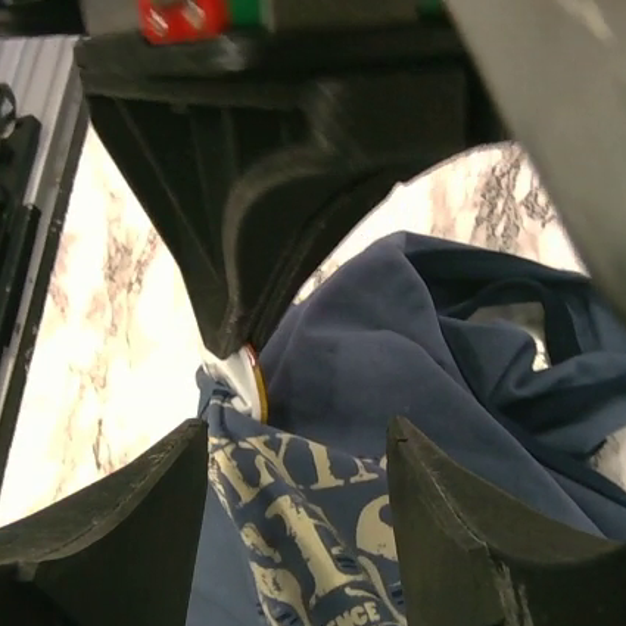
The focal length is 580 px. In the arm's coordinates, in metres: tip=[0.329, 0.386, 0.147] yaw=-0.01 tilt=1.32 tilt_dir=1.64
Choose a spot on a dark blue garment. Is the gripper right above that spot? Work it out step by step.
Dark blue garment: pixel (385, 342)
Where the gripper would land: (329, 459)
Error right in the picture ≈ 0.016 m
Error up in the picture ≈ 0.044 m
Picture right, in the arm's axes = (cos(yaw), sin(yaw)) = (cos(-0.01), sin(-0.01)) = (1.000, -0.010)
Picture up, in the arm's axes = (-sin(yaw), cos(yaw)) = (0.010, 1.000)
Move = error right · picture right + error up · picture up = 0.016 · (1.000, -0.010) + 0.044 · (0.010, 1.000) = (0.016, 0.044) m
New position = tip + move = (0.329, 0.386) + (0.016, 0.044) = (0.345, 0.430) m
Length of the move = √(0.016² + 0.044²) = 0.047 m
Lined up (within 0.02 m)? 0.047 ≥ 0.02, so no
